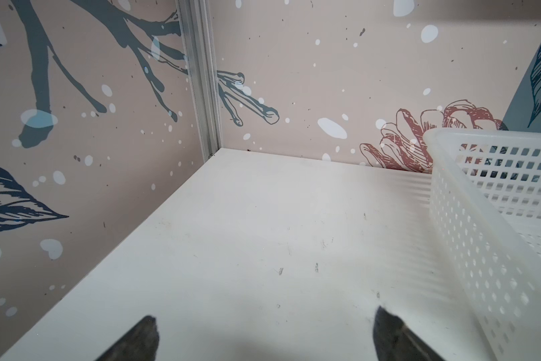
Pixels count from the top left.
Looking at this frame, should the TCP go left to align with the basket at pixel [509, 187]? Yes or no?
No
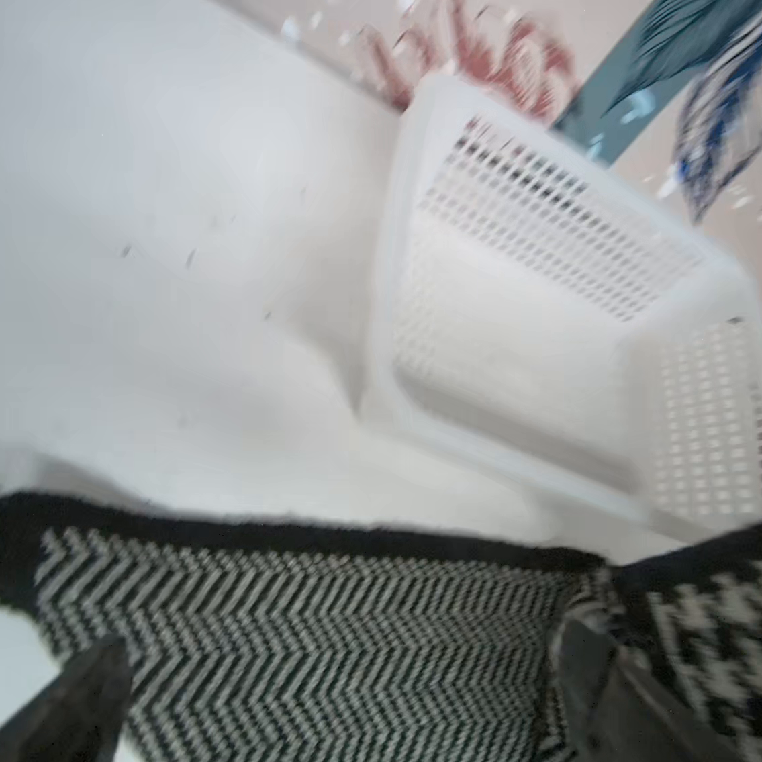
Looking at this frame, should the TCP go left to align with the basket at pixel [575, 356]? Yes or no?
No
